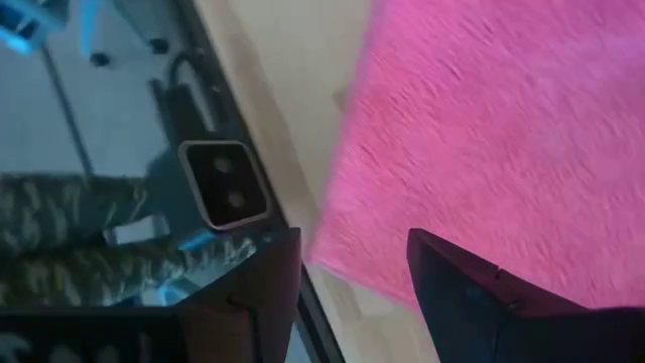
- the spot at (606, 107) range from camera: 12.0 cm
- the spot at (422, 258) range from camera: 9.2 cm
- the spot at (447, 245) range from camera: 9.0 cm
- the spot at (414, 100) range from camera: 14.9 cm
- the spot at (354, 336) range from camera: 17.3 cm
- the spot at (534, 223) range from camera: 13.3 cm
